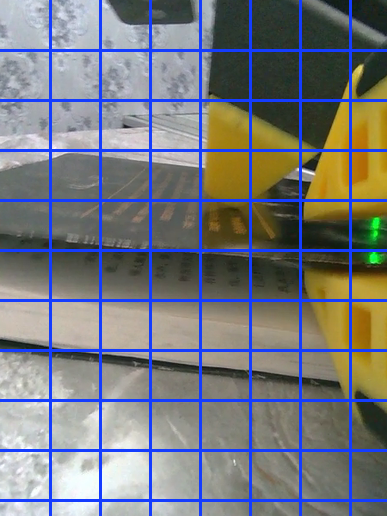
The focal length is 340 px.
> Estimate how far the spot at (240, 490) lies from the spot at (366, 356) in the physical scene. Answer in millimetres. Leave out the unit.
36
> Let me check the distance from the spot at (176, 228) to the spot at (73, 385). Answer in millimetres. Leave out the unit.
46
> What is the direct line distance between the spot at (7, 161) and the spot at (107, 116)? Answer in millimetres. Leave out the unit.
237
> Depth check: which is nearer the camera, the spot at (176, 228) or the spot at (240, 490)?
spot at (240, 490)
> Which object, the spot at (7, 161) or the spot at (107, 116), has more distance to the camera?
spot at (107, 116)
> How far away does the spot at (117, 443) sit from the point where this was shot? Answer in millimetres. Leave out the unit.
71
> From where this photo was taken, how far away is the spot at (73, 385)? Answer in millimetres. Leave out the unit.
82
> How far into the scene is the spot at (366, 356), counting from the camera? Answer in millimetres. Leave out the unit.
64
